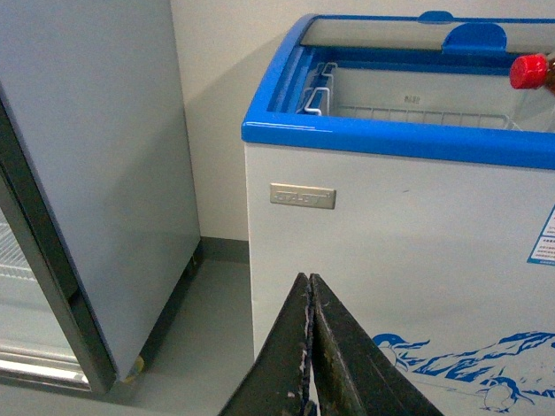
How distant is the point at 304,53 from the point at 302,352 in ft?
1.760

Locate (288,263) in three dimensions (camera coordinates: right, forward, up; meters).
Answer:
(0.013, 0.434, -0.068)

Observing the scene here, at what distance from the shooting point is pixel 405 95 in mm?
800

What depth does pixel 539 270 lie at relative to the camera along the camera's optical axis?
374mm

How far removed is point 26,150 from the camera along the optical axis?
491 mm

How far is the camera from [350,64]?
2.549ft

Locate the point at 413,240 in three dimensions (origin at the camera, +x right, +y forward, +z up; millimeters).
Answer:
(148, 383, -35)

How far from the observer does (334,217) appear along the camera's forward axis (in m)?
0.388

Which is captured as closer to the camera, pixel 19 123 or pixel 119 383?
pixel 19 123

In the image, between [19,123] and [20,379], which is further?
[20,379]

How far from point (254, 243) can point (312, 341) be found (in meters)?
0.351

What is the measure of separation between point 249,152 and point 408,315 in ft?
0.927

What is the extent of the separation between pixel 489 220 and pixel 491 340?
181 millimetres

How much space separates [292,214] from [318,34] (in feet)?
1.170

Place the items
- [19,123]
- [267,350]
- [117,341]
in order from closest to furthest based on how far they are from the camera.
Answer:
[267,350] < [19,123] < [117,341]

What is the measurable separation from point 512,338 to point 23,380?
37.54 inches

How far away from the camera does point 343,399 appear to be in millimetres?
66

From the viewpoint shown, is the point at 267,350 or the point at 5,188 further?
the point at 5,188

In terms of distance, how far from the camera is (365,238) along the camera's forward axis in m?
0.394

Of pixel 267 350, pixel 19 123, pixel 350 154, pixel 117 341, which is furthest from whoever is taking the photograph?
pixel 117 341

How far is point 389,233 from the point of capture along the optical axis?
1.261ft

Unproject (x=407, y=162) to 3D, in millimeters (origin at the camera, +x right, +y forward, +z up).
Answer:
(125, 341, 44)

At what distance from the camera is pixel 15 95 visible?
1.522 feet
